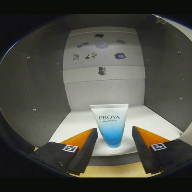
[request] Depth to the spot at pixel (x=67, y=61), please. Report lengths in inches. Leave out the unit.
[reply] 17.3
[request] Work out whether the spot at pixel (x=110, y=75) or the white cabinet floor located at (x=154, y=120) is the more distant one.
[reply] spot at pixel (x=110, y=75)
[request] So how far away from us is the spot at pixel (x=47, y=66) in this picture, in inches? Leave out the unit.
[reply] 11.0
